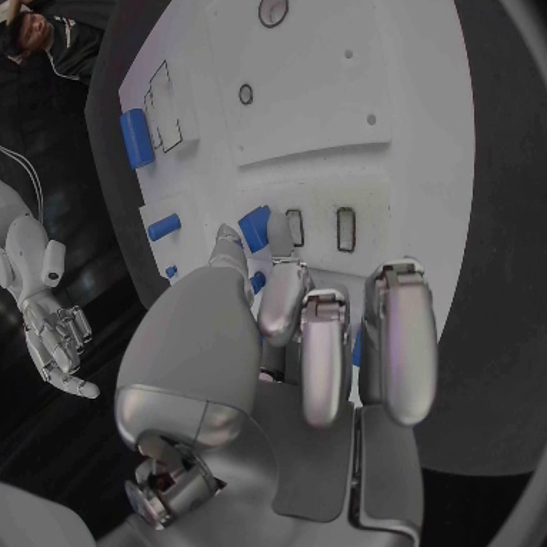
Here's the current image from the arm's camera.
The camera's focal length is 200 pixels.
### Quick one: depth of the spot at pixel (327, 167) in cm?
11.6 centimeters

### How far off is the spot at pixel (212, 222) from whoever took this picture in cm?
19.3 centimeters

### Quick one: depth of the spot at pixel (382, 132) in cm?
8.5 centimeters

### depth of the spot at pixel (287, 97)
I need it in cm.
10.2 centimeters

